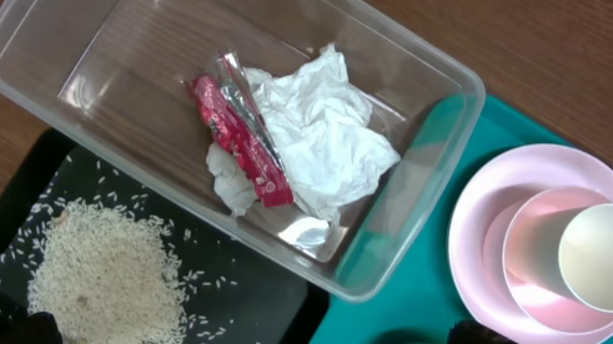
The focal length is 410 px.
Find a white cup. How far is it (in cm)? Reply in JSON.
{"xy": [583, 249], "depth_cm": 28.5}
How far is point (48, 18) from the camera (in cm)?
30.2
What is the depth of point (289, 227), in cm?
36.3
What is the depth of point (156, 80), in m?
0.37
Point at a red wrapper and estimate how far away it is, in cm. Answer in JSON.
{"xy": [220, 86], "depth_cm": 32.2}
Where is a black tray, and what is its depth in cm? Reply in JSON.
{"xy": [275, 305], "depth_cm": 36.4}
